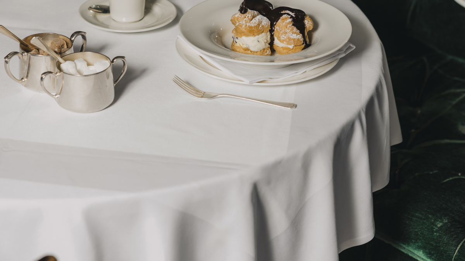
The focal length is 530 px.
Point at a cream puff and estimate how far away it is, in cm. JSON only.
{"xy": [289, 30], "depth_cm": 75.3}
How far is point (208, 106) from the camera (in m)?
0.697
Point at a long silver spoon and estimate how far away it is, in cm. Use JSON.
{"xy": [45, 48], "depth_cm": 66.3}
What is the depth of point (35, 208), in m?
0.569
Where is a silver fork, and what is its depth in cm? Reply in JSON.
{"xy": [217, 96], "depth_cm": 70.8}
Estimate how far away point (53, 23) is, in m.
0.881
